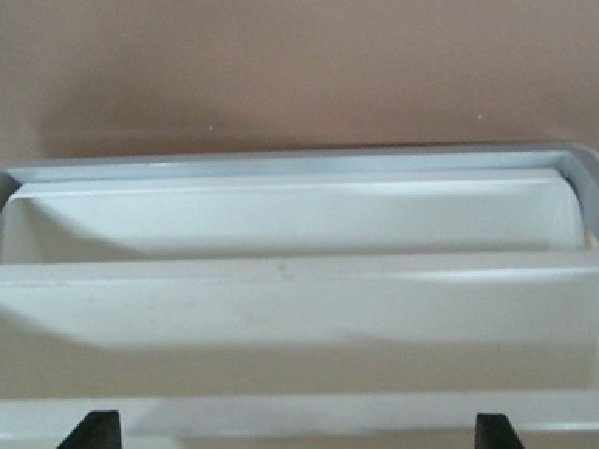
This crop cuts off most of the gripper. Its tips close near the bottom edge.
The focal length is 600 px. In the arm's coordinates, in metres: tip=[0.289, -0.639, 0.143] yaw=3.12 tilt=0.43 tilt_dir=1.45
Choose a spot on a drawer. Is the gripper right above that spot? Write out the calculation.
Drawer: pixel (301, 418)
Going straight down, the gripper lands at: (298, 447)
Error right in the picture ~ 0.002 m
Error up in the picture ~ 0.016 m
Picture right, in the arm's axes = (cos(yaw), sin(yaw)) = (cos(3.12), sin(3.12)) = (-1.000, 0.022)
Picture up, in the arm's axes = (-sin(yaw), cos(yaw)) = (-0.022, -1.000)
Move = error right * picture right + error up * picture up = 0.002 * (-1.000, 0.022) + 0.016 * (-0.022, -1.000) = (-0.002, -0.016) m
Goal = tip + move = (0.289, -0.639) + (-0.002, -0.016) = (0.287, -0.655) m
Length of the move = sqrt((-0.002)**2 + (-0.016)**2) = 0.016 m
Lined up (within 0.02 m)? 0.016 < 0.02, so yes
